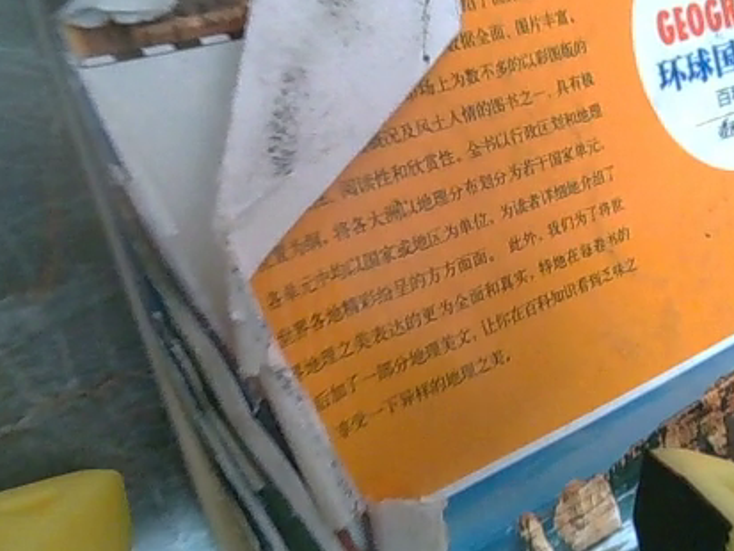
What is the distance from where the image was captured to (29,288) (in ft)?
0.317

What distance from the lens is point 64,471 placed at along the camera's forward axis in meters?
0.101

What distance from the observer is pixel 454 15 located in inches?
4.05

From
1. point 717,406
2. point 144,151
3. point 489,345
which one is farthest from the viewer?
point 717,406

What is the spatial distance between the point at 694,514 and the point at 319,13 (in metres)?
0.076

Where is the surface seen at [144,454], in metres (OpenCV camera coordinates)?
(-0.033, 0.026, 0.105)

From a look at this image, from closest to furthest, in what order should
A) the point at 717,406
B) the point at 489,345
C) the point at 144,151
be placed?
the point at 144,151 → the point at 489,345 → the point at 717,406

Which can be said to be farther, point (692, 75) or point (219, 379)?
point (692, 75)

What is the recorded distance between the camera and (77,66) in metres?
0.082

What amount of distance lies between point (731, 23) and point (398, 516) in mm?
106

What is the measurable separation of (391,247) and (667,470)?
0.046 m

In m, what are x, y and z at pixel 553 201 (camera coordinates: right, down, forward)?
(0.031, -0.012, 0.114)

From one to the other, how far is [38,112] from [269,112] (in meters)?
0.033

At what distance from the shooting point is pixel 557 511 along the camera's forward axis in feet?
0.393

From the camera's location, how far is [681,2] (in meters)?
0.121

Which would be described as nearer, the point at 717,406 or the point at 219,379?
the point at 219,379

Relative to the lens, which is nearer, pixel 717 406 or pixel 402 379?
pixel 402 379

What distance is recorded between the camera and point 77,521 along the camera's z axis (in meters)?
0.079

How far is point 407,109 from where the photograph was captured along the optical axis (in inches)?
4.03

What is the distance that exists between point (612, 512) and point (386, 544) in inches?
1.79

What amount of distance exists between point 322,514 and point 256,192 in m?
0.046

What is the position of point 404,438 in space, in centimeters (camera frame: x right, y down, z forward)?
(0.6, 2.4, 10.7)

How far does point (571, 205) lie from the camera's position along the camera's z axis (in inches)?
4.54
